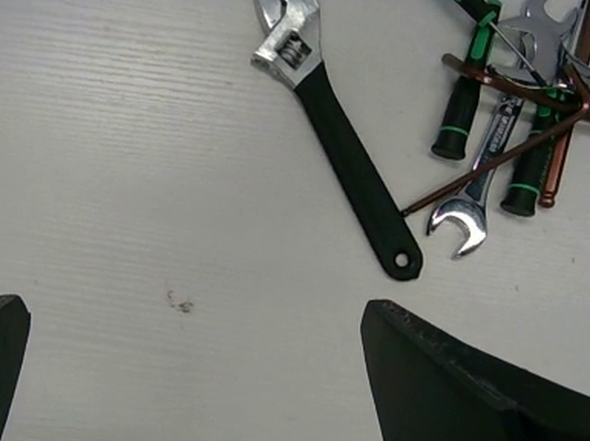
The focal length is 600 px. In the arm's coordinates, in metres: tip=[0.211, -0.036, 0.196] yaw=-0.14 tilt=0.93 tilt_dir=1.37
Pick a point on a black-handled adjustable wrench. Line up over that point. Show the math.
Black-handled adjustable wrench: at (288, 9)
Where the gripper would land: (180, 286)
Error right in the picture ≈ 0.061 m
Error up in the picture ≈ 0.157 m
Picture right, in the arm's axes = (cos(yaw), sin(yaw)) = (cos(-0.14), sin(-0.14)) = (0.990, -0.140)
Picture up, in the arm's axes = (-sin(yaw), cos(yaw)) = (0.140, 0.990)
Move = error right × picture right + error up × picture up = 0.061 × (0.990, -0.140) + 0.157 × (0.140, 0.990) = (0.082, 0.147) m
Target = tip + move = (0.211, -0.036) + (0.082, 0.147) = (0.293, 0.111) m
Distance to move = √(0.082² + 0.147²) = 0.168 m
Lined up to begin with (within 0.02 m)? 0.168 ≥ 0.02, so no
